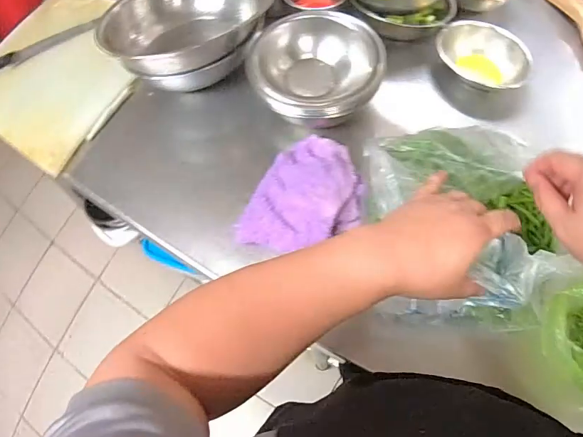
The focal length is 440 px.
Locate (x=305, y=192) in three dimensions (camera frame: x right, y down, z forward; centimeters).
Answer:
(1.6, -3.1, 52.8)

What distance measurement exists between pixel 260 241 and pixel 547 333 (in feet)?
1.191

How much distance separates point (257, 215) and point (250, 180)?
0.158 meters

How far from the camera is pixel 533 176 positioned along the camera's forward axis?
13.53 inches

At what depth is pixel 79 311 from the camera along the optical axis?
1.388m

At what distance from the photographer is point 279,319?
29.4 cm

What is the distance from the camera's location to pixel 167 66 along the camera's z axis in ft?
1.837

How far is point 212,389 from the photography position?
0.274m

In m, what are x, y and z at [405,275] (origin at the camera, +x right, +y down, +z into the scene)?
(0.087, 0.043, 0.325)

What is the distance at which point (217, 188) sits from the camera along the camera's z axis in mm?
697

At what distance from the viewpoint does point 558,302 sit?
1.452 feet

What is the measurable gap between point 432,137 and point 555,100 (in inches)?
12.65

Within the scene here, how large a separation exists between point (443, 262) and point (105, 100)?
56.9 centimetres

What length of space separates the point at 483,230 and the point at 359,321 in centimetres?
25.0

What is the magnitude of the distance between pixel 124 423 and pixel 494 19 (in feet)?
2.634

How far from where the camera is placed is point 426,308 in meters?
0.405

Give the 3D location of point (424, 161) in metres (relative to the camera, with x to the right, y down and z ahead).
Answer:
(0.151, -0.068, 0.488)

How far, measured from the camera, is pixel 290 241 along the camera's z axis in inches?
20.58
